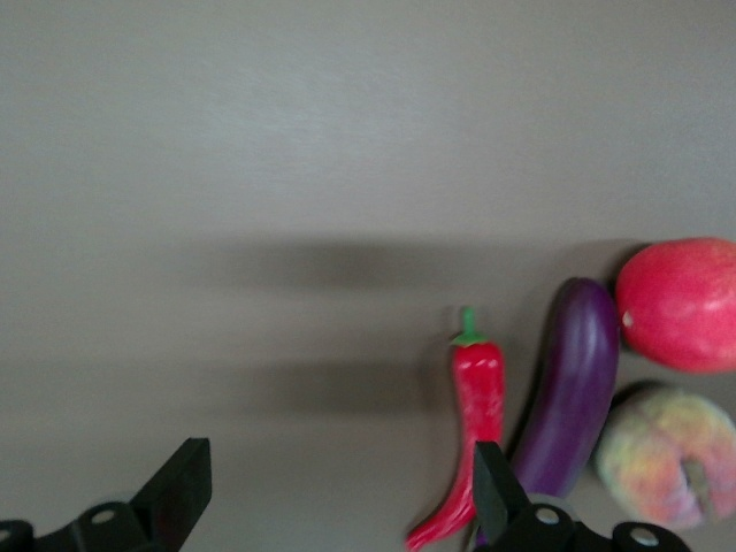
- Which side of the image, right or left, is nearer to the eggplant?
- right
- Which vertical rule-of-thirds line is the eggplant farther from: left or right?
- left
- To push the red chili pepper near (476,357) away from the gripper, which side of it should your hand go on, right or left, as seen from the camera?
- left
